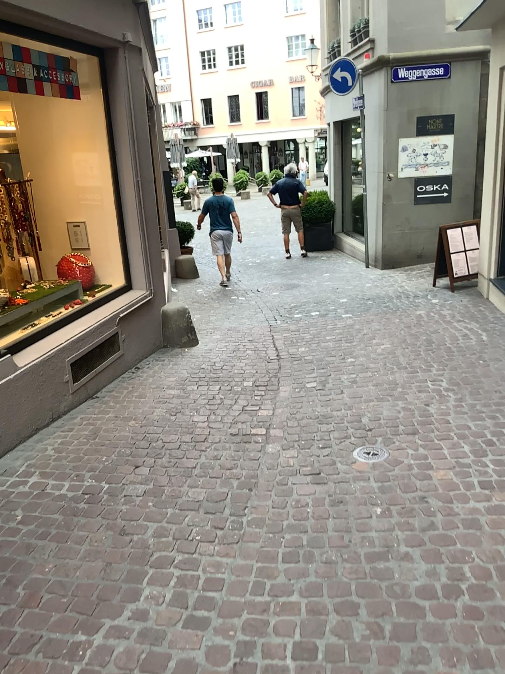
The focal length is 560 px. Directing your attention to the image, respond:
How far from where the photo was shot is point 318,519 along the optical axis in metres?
2.70

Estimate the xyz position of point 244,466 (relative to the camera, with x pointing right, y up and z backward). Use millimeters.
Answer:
(-39, -795, -3273)

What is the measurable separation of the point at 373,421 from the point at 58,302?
2.68 m

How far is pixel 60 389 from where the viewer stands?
3.95 metres

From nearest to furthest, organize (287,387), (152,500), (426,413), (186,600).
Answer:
(186,600) → (152,500) → (426,413) → (287,387)

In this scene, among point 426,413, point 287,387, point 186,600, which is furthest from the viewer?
point 287,387

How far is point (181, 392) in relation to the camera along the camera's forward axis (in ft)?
14.7

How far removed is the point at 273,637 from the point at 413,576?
2.07 ft

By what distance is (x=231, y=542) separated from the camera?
2562 mm

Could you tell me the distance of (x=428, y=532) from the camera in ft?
8.30

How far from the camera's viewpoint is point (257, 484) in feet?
10.0

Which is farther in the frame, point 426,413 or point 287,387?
point 287,387

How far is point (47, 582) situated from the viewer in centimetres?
234

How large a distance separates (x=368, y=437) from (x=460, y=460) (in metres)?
0.60

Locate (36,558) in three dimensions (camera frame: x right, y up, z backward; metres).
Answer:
(-0.95, -1.01, -2.48)

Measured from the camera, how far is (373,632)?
1.99m

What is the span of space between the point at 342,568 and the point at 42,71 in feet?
12.2

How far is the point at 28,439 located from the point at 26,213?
2.07 metres

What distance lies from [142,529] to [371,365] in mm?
2682

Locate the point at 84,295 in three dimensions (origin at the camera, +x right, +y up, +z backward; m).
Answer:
(-1.46, 0.30, -4.89)

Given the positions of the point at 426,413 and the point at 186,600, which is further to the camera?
the point at 426,413

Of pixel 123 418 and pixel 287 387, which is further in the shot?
pixel 287 387

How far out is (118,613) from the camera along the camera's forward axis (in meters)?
2.15
